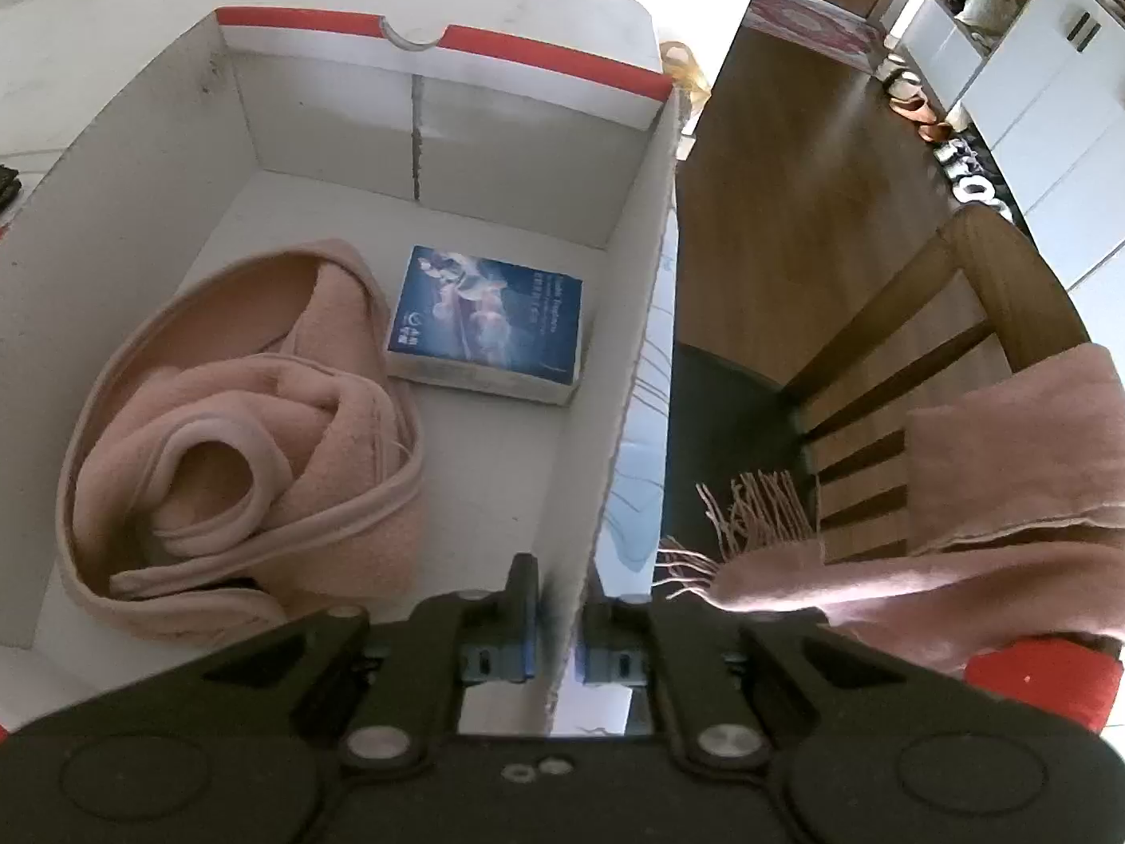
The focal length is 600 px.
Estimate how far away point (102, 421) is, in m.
0.172
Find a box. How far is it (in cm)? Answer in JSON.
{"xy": [270, 129], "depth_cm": 24.2}
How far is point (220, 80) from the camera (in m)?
0.204
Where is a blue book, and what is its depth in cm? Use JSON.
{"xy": [479, 324], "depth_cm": 22.1}
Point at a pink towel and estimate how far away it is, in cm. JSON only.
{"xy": [248, 439], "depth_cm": 14.3}
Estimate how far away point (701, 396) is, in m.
0.611
